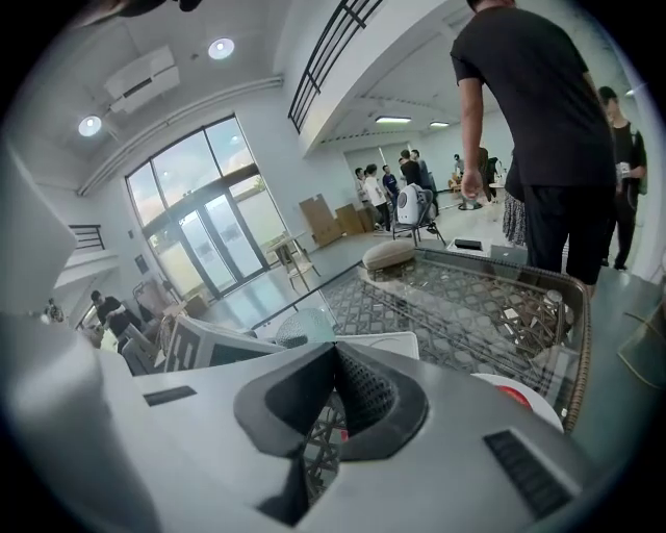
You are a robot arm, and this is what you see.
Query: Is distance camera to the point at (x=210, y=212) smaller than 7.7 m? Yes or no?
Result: yes
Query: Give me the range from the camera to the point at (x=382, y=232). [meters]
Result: approximately 3.58 m
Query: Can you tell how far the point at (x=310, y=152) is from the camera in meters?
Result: approximately 3.48 m
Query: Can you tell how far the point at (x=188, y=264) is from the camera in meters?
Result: approximately 3.14 m
